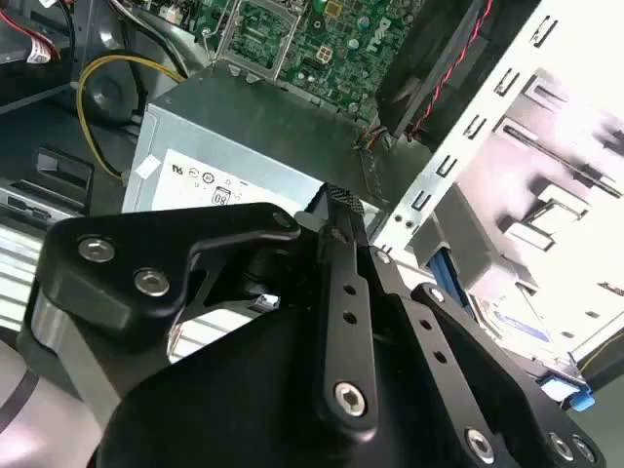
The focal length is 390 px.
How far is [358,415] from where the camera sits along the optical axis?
0.06 m

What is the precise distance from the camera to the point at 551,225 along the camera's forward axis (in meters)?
0.39

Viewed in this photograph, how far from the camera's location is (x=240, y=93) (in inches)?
10.55

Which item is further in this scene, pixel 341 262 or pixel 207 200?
pixel 207 200

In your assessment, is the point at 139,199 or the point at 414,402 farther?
the point at 139,199

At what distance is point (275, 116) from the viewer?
10.34 inches

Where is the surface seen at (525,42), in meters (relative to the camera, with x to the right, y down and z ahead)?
(0.088, -0.078, 0.157)

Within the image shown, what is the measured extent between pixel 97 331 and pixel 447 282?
1.036ft

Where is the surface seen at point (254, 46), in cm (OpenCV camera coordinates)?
(-4.4, -14.7, 30.4)

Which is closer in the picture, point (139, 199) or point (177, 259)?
point (177, 259)

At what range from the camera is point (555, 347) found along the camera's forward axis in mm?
318

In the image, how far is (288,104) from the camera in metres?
0.30

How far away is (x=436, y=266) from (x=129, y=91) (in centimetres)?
32.1

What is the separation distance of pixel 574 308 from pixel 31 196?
1.803 ft

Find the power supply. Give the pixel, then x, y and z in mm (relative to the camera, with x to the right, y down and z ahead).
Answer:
[245, 136], at (-36, -53, 214)

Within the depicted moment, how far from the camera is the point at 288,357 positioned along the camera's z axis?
76 mm

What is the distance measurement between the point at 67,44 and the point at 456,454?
361mm

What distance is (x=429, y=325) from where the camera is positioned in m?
0.09
